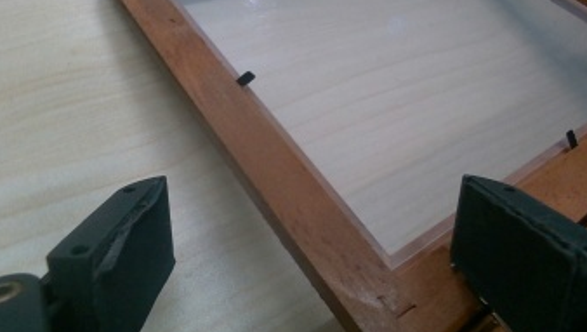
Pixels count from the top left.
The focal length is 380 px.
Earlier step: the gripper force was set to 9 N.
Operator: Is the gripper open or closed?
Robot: Open
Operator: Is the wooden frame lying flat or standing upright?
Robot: Lying flat
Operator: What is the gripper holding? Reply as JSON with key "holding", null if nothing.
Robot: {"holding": null}
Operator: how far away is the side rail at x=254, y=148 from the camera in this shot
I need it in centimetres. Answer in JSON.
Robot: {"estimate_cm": 10.0}
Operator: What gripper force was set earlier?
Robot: The gripper force was set to 9 N.
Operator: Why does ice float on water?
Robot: Ice floats because it is less dense than liquid water.
